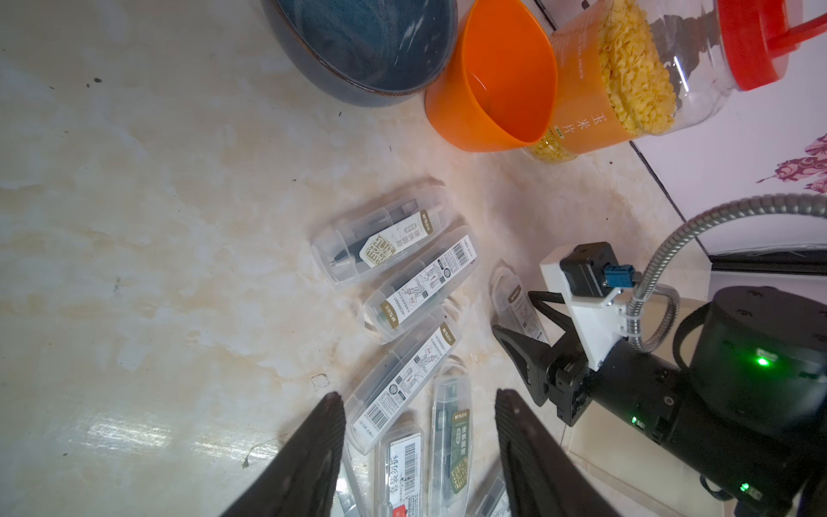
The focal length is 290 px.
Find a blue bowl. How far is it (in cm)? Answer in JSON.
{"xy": [371, 51], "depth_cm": 24.5}
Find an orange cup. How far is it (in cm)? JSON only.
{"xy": [518, 74], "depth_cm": 28.9}
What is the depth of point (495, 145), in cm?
25.7
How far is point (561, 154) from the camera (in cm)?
33.9
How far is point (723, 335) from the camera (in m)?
0.168
